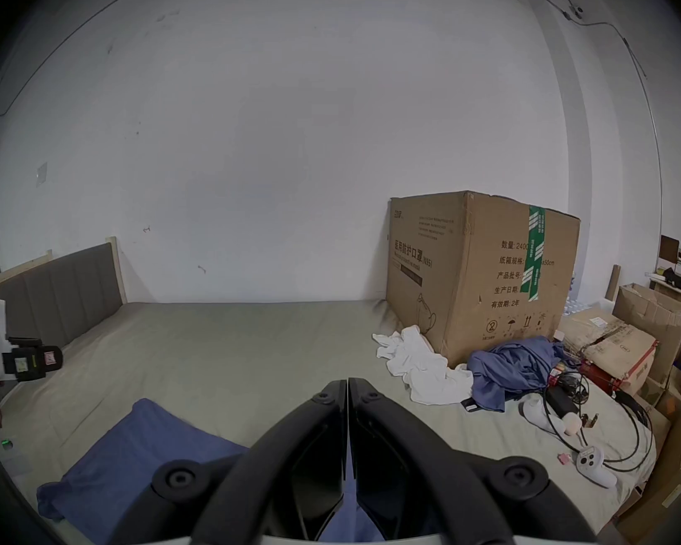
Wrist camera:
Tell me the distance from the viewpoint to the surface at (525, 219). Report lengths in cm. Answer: 49.2 centimeters
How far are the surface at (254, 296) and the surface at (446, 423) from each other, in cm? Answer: 98.2 centimeters
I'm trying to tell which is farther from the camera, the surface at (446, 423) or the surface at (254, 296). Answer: The surface at (254, 296)
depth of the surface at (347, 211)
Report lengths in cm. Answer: 105.6 centimeters
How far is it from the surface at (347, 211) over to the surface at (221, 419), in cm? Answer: 92.5 centimeters
